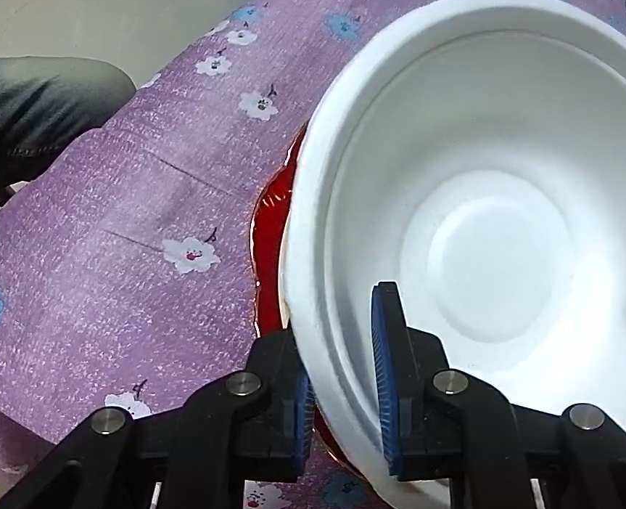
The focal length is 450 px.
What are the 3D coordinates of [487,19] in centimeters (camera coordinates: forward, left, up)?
(10.4, -4.8, 6.3)

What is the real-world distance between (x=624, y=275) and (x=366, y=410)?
0.373 ft

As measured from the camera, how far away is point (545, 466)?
66 mm

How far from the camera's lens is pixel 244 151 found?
22.3 centimetres

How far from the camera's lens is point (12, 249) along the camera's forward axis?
0.19 meters

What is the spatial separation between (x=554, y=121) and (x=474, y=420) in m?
0.11

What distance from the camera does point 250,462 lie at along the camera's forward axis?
0.07m

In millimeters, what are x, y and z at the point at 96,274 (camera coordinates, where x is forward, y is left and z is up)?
(189, 99, -12)

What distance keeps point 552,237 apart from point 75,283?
0.20 metres

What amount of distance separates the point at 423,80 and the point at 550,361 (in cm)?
10.8

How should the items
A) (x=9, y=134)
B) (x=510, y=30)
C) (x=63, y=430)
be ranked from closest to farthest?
1. (x=510, y=30)
2. (x=63, y=430)
3. (x=9, y=134)

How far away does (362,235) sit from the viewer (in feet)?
0.41

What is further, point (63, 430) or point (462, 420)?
point (63, 430)

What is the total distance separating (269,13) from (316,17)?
32 mm

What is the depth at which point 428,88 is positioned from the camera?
11.5 cm

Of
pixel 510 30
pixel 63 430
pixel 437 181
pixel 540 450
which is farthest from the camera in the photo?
pixel 63 430

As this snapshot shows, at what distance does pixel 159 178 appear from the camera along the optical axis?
21.0 cm

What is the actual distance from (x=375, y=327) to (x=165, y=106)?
0.592 feet

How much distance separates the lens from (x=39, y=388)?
16.8 cm

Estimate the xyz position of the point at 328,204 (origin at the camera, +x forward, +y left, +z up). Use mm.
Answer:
(95, -3, 11)

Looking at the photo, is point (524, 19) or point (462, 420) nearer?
point (462, 420)

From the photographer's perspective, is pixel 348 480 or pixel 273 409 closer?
pixel 273 409

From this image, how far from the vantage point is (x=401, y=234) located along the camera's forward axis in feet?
0.46
